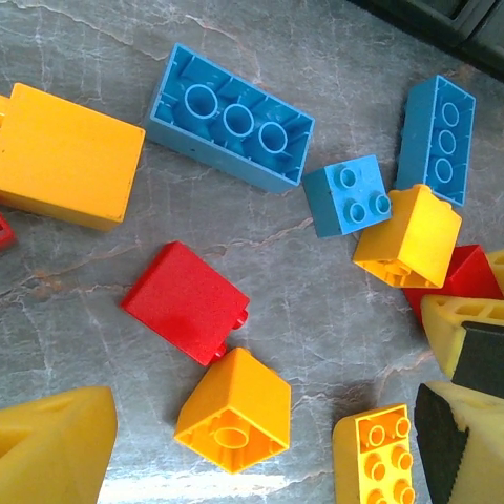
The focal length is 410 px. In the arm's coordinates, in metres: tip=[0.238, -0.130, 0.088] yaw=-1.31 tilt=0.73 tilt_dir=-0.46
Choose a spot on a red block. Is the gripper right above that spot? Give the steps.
Red block: at (180, 298)
Spot straight below the gripper: (163, 355)
Offset right in the picture ≈ 0.002 m
Offset up in the picture ≈ 0.023 m
Picture right, in the arm's axes = (cos(yaw), sin(yaw)) = (cos(-1.31), sin(-1.31)) = (0.258, -0.966)
Picture up, in the arm's axes = (-sin(yaw), cos(yaw)) = (0.966, 0.258)
Move = offset right × picture right + offset up × picture up = 0.002 × (0.258, -0.966) + 0.023 × (0.966, 0.258) = (0.023, 0.004) m
Target = tip + move = (0.238, -0.130) + (0.023, 0.004) = (0.261, -0.126) m
Length of the move = √(0.023² + 0.004²) = 0.023 m
Lined up (within 0.02 m)? 0.023 ≥ 0.02, so no
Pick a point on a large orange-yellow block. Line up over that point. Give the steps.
Large orange-yellow block: at (63, 160)
Spot straight below the gripper: (163, 355)
Offset right in the picture ≈ -0.039 m
Offset up in the picture ≈ 0.065 m
Picture right, in the arm's axes = (cos(yaw), sin(yaw)) = (cos(-1.31), sin(-1.31)) = (0.258, -0.966)
Picture up, in the arm's axes = (-sin(yaw), cos(yaw)) = (0.966, 0.258)
Move = offset right × picture right + offset up × picture up = -0.039 × (0.258, -0.966) + 0.065 × (0.966, 0.258) = (0.053, 0.054) m
Target = tip + move = (0.238, -0.130) + (0.053, 0.054) = (0.291, -0.076) m
Length of the move = √(0.053² + 0.054²) = 0.076 m
Lined up before moving (within 0.02 m)? 0.076 ≥ 0.02, so no
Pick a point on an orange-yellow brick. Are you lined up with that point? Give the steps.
Orange-yellow brick: at (405, 251)
Spot straight below the gripper: (163, 355)
Offset right in the picture ≈ 0.101 m
Offset up in the picture ≈ 0.041 m
Picture right, in the arm's axes = (cos(yaw), sin(yaw)) = (cos(-1.31), sin(-1.31)) = (0.258, -0.966)
Picture up, in the arm's axes = (-sin(yaw), cos(yaw)) = (0.966, 0.258)
Move = offset right × picture right + offset up × picture up = 0.101 × (0.258, -0.966) + 0.041 × (0.966, 0.258) = (0.066, -0.087) m
Target = tip + move = (0.238, -0.130) + (0.066, -0.087) = (0.304, -0.217) m
Length of the move = √(0.066² + (-0.087)²) = 0.109 m
Lined up (within 0.02 m)? 0.109 ≥ 0.02, so no
